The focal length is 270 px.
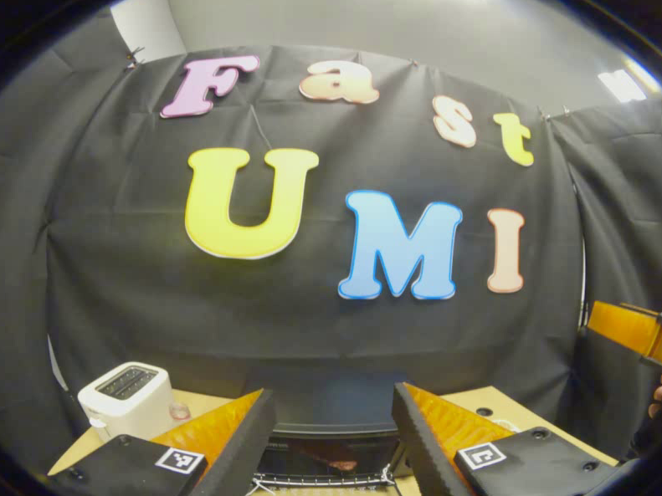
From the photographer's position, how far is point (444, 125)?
0.75 m

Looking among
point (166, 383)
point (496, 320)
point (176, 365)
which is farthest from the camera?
point (496, 320)

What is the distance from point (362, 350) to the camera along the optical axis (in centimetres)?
69.2

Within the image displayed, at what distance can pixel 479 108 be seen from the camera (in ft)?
2.49

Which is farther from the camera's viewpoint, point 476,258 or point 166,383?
point 476,258

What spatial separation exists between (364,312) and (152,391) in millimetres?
568

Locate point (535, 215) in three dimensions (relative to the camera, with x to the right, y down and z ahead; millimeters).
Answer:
(770, -163, 795)

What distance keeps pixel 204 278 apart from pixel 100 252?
1.191 ft

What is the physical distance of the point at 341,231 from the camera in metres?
0.69

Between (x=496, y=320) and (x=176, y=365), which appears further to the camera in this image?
(x=496, y=320)

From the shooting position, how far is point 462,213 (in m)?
0.75

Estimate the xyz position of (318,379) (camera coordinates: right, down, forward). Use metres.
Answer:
(-0.026, 0.306, 0.490)

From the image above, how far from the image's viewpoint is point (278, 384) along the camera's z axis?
1.474 ft

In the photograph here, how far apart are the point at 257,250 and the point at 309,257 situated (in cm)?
13.3

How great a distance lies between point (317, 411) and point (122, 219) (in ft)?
2.42

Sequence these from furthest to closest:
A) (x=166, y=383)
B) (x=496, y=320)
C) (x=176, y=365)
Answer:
(x=496, y=320) > (x=176, y=365) > (x=166, y=383)

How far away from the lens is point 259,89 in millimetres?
688

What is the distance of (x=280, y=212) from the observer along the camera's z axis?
2.190ft

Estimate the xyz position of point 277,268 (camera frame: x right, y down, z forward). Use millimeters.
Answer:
(-135, 56, 661)

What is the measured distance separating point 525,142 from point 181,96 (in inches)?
50.15

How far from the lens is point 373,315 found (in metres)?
0.70

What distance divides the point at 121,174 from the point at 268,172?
0.47 metres
